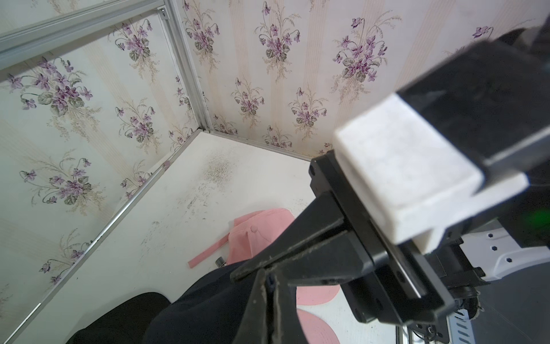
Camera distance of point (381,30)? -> 42.7 centimetres
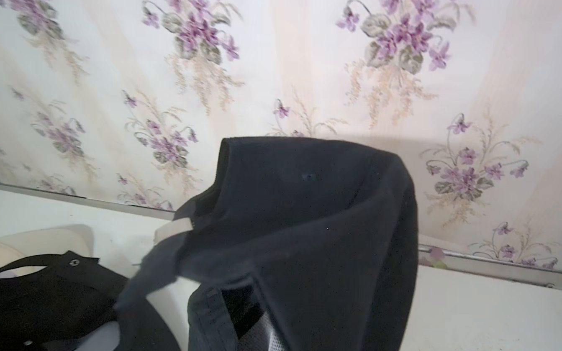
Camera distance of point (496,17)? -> 24.0 centimetres
